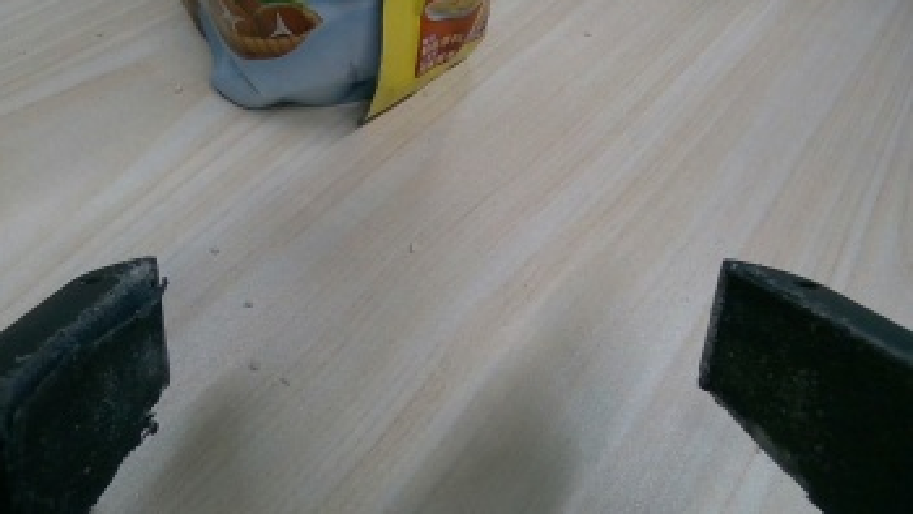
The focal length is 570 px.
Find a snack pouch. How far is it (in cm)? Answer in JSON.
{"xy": [301, 1], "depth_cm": 11.2}
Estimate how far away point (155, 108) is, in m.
0.146
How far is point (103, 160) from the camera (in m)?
0.137
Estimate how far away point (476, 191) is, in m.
0.145
